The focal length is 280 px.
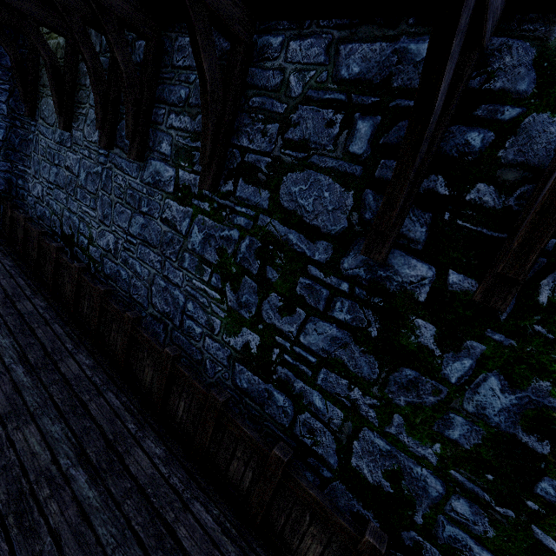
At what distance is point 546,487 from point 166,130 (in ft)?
17.7

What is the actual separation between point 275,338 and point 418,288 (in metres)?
1.58

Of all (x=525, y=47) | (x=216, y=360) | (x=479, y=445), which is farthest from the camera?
(x=216, y=360)

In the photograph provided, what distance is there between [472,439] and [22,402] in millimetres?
4962

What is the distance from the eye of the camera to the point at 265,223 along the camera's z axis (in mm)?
3131

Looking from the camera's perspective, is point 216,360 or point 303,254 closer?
point 303,254

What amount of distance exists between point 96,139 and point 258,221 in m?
4.06

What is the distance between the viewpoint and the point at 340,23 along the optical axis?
2525 millimetres

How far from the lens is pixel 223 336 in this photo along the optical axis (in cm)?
361

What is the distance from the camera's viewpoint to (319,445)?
116 inches

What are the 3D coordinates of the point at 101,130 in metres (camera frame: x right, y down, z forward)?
(-2.89, -2.40, 4.54)

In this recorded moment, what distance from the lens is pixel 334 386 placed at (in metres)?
2.79

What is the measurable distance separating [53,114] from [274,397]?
743 centimetres

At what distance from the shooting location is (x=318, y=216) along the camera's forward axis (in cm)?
277

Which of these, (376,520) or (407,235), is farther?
(376,520)

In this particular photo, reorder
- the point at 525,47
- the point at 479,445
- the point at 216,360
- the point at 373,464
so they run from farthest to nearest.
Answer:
the point at 216,360, the point at 373,464, the point at 479,445, the point at 525,47

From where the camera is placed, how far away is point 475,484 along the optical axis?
219 centimetres

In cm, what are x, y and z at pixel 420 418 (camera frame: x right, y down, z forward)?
(122, 120, 238)

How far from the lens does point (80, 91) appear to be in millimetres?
5281

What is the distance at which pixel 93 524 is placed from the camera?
267 cm

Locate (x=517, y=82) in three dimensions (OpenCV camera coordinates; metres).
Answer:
(1.64, -1.34, 1.90)

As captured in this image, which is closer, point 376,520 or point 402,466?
point 402,466

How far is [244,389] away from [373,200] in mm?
2636
